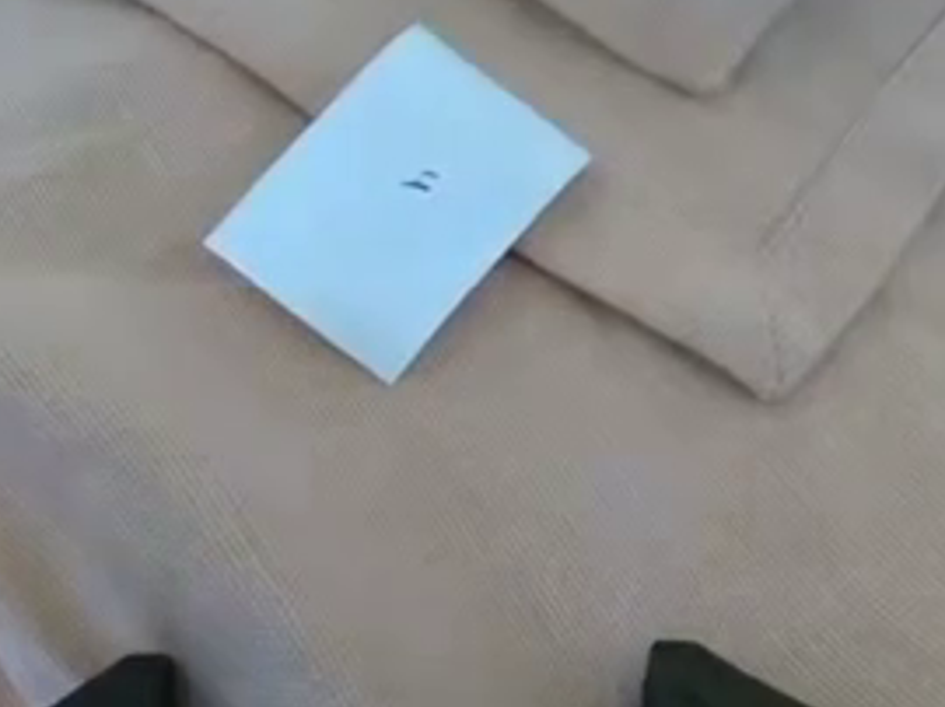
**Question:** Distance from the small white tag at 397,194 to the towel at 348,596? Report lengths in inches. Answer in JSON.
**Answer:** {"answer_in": 1.7}

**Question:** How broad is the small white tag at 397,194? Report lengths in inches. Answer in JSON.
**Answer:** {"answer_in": 1.3}

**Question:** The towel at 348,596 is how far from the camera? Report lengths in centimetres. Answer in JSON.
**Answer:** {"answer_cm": 11.1}

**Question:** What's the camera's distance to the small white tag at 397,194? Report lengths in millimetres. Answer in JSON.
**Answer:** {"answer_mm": 120}

